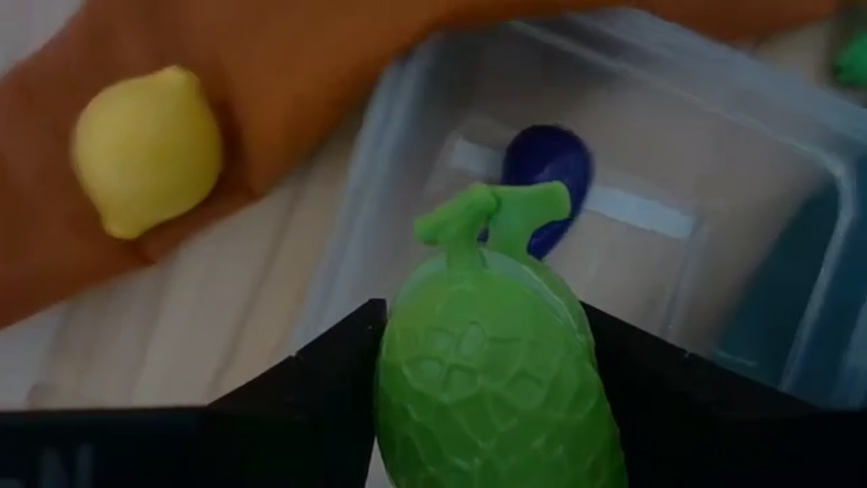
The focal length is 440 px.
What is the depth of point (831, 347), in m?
0.141
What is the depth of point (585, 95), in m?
0.190
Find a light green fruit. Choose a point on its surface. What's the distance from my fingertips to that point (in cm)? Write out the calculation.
Where the fingertips would meet: pixel (477, 325), depth ≈ 11.0 cm
Light green fruit: pixel (495, 358), depth ≈ 7.1 cm
Forward = object depth − fingertip depth = 7.1 − 11.0 = -3.9 cm
Right of the fingertips ≈ -0.1 cm
Down from the fingertips ≈ -0.1 cm
Total distance = √(forward² + right² + down²) = √((-3.9)² + (-0.1)² + (-0.1)²) = 3.9 cm
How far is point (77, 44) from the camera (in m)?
0.154
